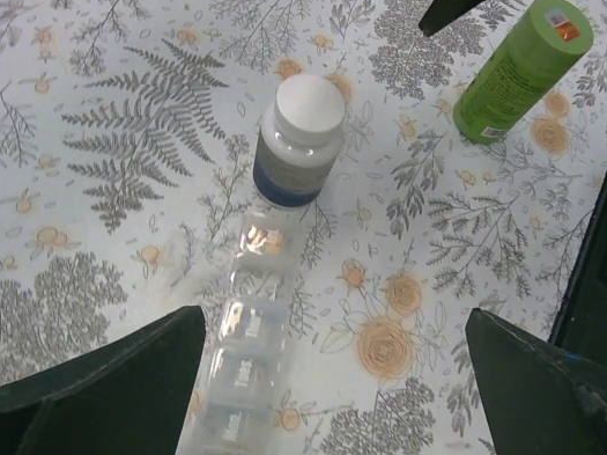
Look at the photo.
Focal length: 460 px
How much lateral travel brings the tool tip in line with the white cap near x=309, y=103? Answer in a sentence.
The lateral move that lines the hand up with the white cap near x=309, y=103 is 16 mm to the left.
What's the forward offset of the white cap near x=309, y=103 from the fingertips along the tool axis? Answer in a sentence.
Projected onto the approach axis, the distance from the fingertips to the white cap near x=309, y=103 comes to 143 mm.
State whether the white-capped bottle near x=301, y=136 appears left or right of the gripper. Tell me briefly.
The white-capped bottle near x=301, y=136 lies to the gripper's left.
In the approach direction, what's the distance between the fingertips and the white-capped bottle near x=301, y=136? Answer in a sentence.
The remaining forward travel before the fingers are even with the white-capped bottle near x=301, y=136 is 129 mm.
